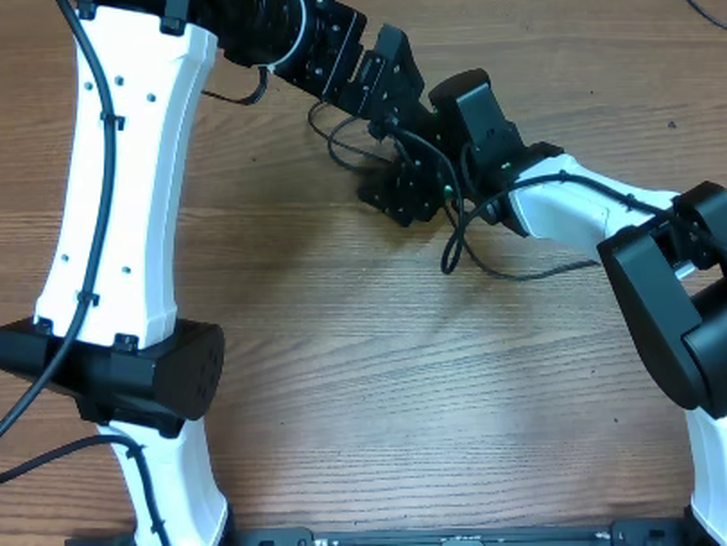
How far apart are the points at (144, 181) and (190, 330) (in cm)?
11.4
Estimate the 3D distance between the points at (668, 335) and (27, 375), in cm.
37.8
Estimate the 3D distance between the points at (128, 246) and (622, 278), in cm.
30.2
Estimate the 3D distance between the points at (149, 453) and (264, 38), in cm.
28.9
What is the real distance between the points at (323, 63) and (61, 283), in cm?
22.9
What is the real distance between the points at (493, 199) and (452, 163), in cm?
10.6
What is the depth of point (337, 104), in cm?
57.6
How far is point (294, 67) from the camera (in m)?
0.571
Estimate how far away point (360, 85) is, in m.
0.569
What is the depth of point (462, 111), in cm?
74.9
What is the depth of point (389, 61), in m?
0.564
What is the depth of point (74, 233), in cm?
43.6
